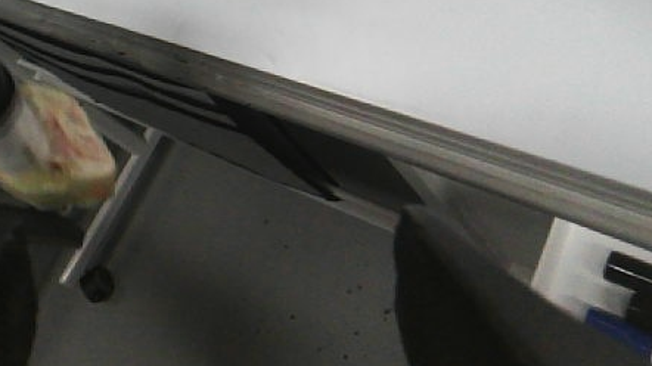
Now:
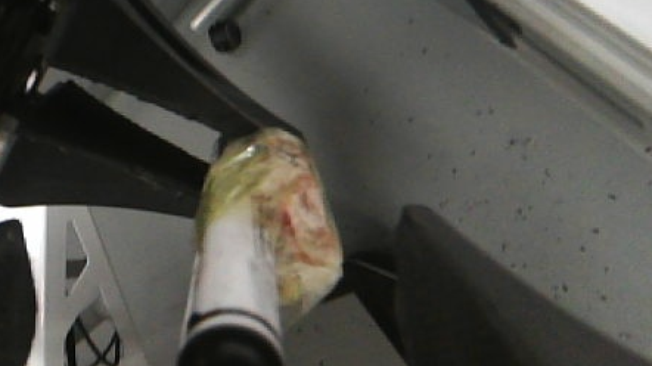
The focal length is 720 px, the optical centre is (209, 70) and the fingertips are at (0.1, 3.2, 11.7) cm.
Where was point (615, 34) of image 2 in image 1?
[326, 96]
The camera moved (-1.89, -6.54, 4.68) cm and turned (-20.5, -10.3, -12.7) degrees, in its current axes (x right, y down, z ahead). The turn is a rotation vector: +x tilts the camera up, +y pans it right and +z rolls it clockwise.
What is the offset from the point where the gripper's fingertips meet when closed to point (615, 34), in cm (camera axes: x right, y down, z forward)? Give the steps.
Match in image 1: (326, 96)
Lens distortion: small
Corrected for the turn = (326, 96) rotated by (20.5, 10.3, 12.7) degrees = (495, -130)
Shift in y = -130 - 34 = -164 px
Pixels from centre = -130 - 70 = -200 px
Depth = (focal length * move down - pixels from centre * move ahead) / shift = (720 * (-6.54) - (-200) * 4.68) / (-164) = (-4708.8 - (-936)) / (-164) = -3772.8 / (-164) = 23.0 cm
Right of the camera: about 12.8 cm
Down from the camera: about -1.1 cm
From the fingertips = (right, down, depth) - fingertips = (12.8, -1.1, 23.0) - (0.1, 3.2, 11.7) = (12.7, -4.3, 11.3) cm
If I closed now, would that point be between the fingertips? no
